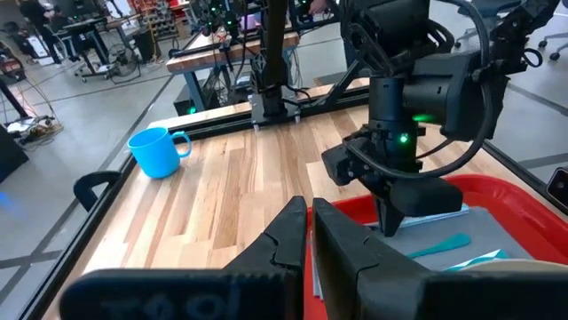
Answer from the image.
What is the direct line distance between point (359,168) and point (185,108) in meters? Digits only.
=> 2.07
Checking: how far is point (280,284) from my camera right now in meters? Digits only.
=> 0.04
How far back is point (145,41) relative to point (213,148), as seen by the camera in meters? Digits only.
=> 4.42
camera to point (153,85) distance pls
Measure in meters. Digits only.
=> 4.40
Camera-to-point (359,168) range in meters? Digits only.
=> 0.33
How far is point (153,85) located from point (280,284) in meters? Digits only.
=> 4.96
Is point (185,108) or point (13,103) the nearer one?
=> point (185,108)
